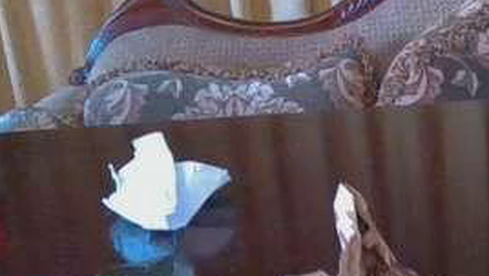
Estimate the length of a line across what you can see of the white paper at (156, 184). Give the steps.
True span ≈ 6.2 cm
Edges: (121, 164), (200, 210)
Span in the image = √((200 − 121)² + (210 − 164)²) = 91 px
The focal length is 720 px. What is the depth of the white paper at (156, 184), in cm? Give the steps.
Distance from the camera = focal length × true span ÷ span in the image = 720 × 6.2 ÷ 91 = 49.1 cm
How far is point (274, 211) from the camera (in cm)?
47.0
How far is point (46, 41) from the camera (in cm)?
262.8
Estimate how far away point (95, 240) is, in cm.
46.0
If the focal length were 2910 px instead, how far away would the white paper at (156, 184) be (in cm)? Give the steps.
Distance from the camera = focal length × true span ÷ span in the image = 2910 × 6.2 ÷ 91 = 198.3 cm
